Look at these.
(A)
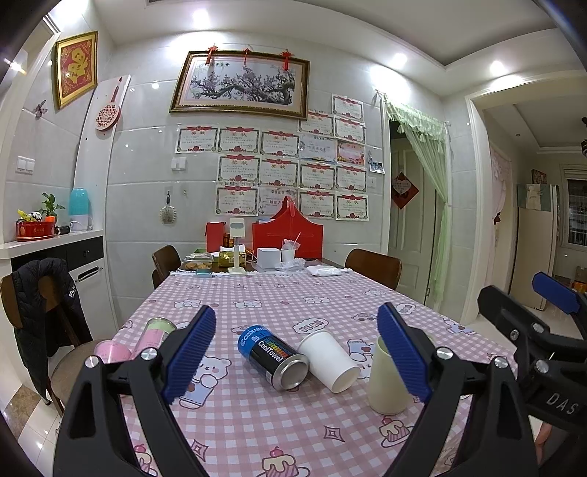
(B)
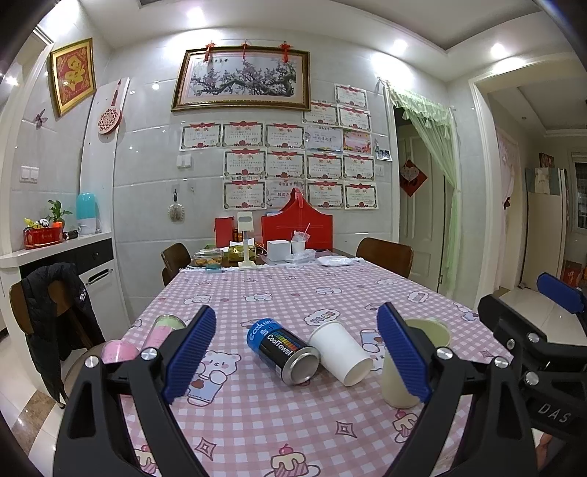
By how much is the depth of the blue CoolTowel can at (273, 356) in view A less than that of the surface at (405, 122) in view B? 180.1 cm
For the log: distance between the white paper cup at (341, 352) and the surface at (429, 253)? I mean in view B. 235.7 cm
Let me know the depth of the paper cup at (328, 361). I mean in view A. 28.8 cm
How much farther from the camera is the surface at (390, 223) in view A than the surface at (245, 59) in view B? 126.4 cm
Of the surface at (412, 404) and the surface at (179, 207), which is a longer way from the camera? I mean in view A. the surface at (179, 207)
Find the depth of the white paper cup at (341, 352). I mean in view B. 27.8 cm
